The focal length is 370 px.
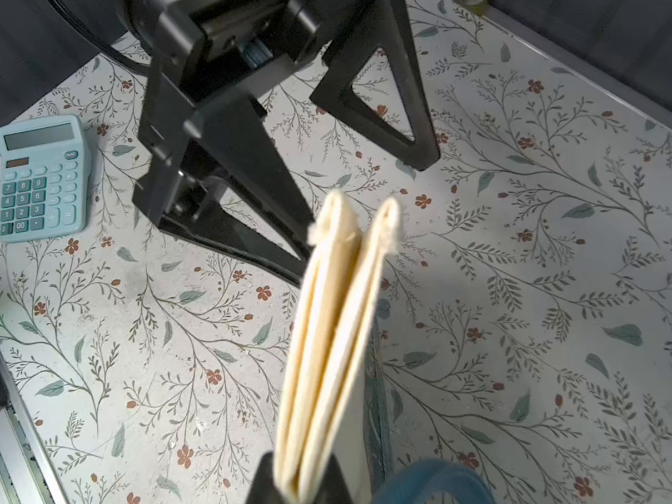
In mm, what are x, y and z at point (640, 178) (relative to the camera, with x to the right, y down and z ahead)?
(313, -70, 422)

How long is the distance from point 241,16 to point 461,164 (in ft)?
1.162

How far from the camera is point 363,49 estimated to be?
0.595ft

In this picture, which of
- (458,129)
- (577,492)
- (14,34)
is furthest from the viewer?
(14,34)

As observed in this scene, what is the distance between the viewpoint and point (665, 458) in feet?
1.100

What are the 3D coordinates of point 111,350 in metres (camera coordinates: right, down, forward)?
(-0.250, 0.102, 0.390)

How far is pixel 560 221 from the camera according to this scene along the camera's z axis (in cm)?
41.1

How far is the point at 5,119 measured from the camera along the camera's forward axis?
55.7 cm

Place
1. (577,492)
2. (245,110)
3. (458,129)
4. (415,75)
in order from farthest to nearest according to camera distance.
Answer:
(458,129) > (577,492) > (415,75) > (245,110)

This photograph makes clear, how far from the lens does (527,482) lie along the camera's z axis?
1.094ft

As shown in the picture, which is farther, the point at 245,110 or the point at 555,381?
the point at 555,381

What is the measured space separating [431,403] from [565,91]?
14.45 inches

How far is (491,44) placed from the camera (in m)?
0.493

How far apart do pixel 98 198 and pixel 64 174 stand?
49 millimetres

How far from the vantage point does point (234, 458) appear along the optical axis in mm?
348

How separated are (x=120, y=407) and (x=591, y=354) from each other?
46.4 centimetres

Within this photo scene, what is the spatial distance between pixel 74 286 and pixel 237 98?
406 millimetres

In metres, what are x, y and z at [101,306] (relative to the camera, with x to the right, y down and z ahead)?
(-0.273, 0.059, 0.408)

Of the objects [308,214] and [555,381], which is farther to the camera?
[555,381]

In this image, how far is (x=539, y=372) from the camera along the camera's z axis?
362mm

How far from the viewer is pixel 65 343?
0.395 m

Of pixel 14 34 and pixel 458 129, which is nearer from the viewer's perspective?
pixel 458 129

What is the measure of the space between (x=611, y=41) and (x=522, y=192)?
21.6 centimetres
